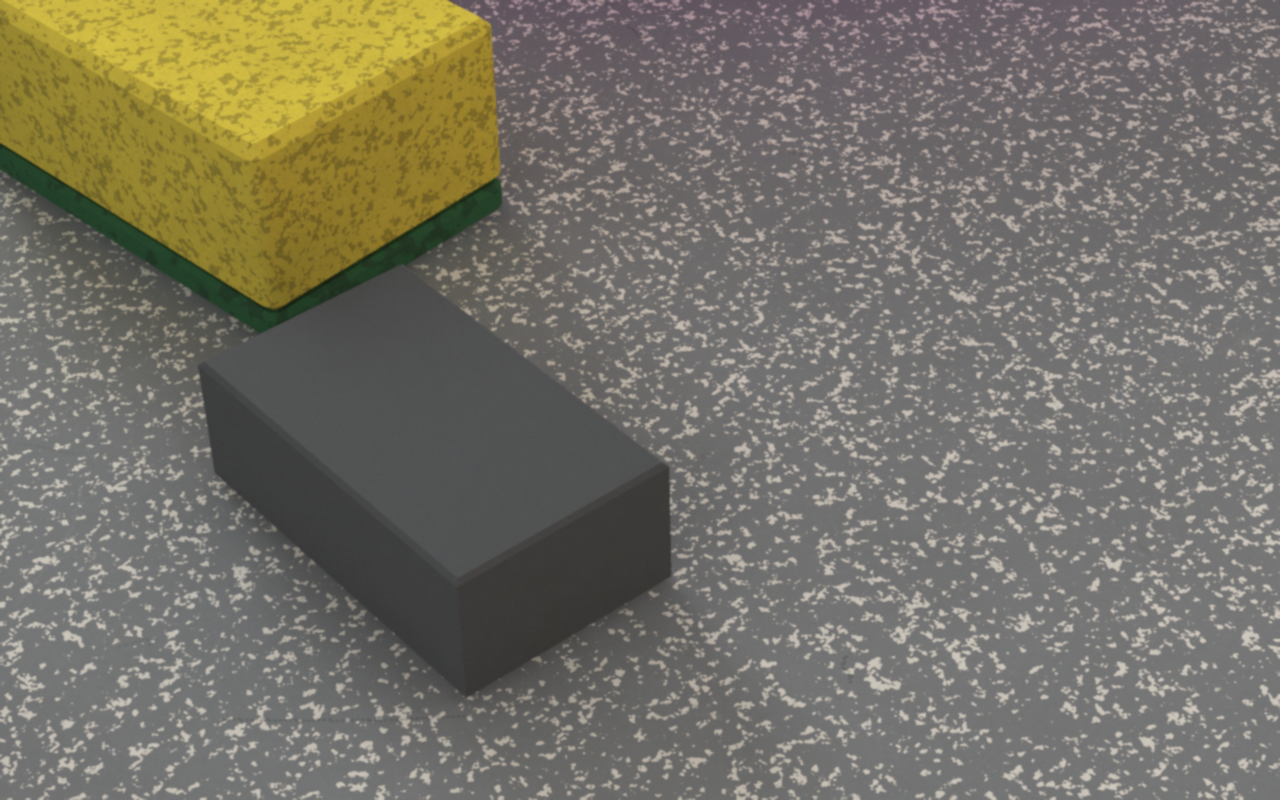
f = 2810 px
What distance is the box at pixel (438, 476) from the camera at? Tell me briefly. The depth is 42 centimeters.
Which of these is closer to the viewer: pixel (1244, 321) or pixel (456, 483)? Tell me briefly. Pixel (456, 483) is closer.
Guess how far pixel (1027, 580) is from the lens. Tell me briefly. Approximately 43 centimeters.
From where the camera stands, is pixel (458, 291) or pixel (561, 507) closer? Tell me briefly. The closer one is pixel (561, 507).
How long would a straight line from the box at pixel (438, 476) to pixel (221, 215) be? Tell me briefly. About 8 centimeters.
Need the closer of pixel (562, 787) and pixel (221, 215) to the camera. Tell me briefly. Pixel (562, 787) is nearer.
